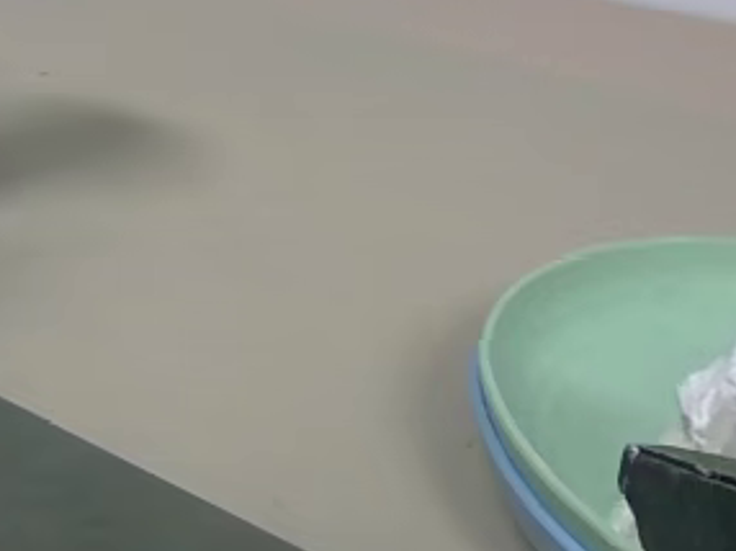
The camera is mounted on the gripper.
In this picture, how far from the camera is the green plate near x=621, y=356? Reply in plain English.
That's 278 mm.
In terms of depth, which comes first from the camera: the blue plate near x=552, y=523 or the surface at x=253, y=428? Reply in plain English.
The blue plate near x=552, y=523 is closest.
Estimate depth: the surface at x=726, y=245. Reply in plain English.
Somewhere near 301 mm.
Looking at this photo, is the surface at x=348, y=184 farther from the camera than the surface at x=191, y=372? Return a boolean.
True
